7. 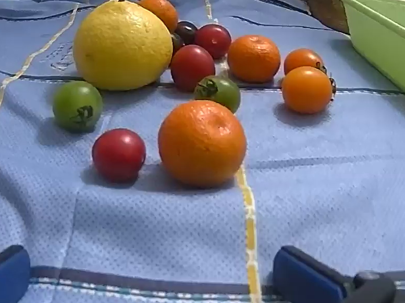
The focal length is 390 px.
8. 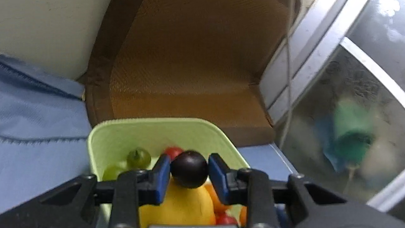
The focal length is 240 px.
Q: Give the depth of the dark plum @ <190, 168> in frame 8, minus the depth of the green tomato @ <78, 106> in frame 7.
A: -75 millimeters
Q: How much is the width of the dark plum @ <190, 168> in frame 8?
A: about 23 millimeters
